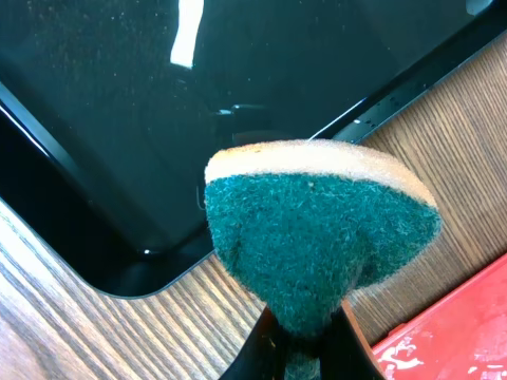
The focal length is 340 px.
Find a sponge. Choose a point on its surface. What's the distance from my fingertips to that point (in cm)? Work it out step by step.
Where the fingertips would meet: at (302, 311), depth ≈ 9.5 cm
Sponge: at (322, 214), depth ≈ 6.9 cm
Forward = object depth - fingertip depth = 6.9 - 9.5 = -2.6 cm
Right of the fingertips ≈ 0.4 cm
Down from the fingertips ≈ -2.9 cm
Straight-line distance = sqrt(forward^2 + right^2 + down^2) = sqrt((-2.6)^2 + 0.4^2 + (-2.9)^2) = 3.9 cm
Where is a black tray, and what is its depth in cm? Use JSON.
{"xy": [20, 159], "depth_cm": 15.4}
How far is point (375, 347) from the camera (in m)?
0.223
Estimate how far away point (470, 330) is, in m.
0.232
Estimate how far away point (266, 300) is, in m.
0.075
